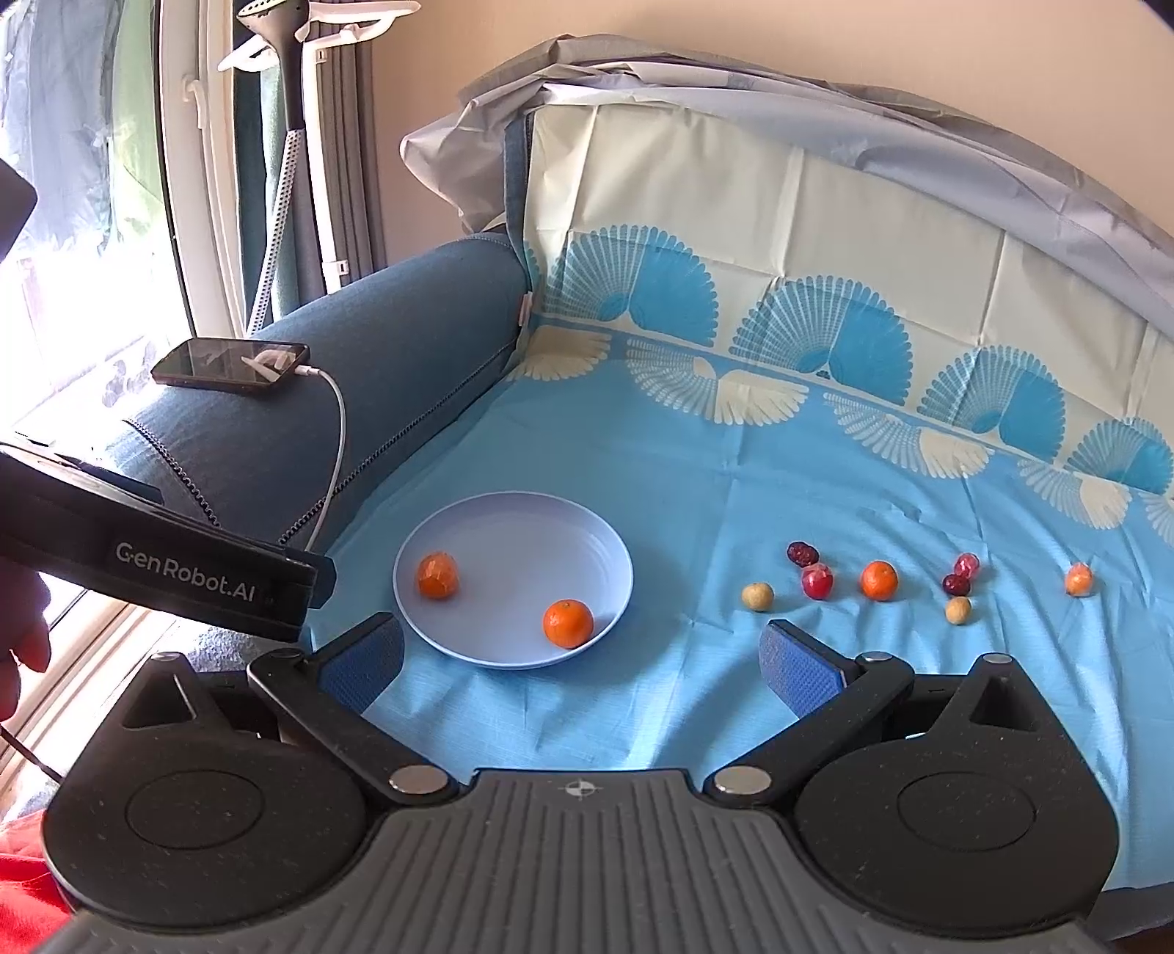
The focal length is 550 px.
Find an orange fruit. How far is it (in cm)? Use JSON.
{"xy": [569, 624], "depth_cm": 40.6}
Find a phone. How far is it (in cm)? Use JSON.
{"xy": [246, 365], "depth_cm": 42.5}
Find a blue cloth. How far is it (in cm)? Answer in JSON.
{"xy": [706, 505], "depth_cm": 57.1}
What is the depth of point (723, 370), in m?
0.780
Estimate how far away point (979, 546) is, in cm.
51.4
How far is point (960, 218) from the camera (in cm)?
57.2
